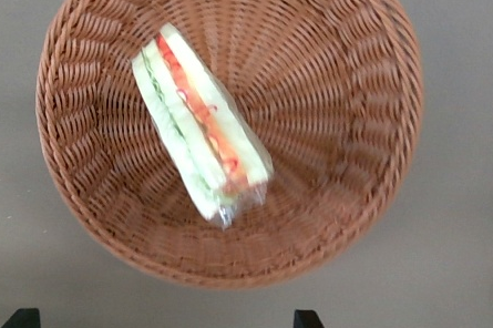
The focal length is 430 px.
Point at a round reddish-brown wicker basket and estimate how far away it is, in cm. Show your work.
Location: (343, 40)
Edges: (37, 97), (421, 97)
Size in pixels = 421 - 37 = 384 px
Actual size: about 28.7 cm
Depth = focal length * actual size / size in pixels = 430 * 28.7 / 384 = 32.1 cm
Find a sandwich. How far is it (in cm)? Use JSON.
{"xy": [199, 123], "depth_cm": 28.4}
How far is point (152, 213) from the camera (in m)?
0.396
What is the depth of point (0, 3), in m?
0.349
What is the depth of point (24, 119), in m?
0.382
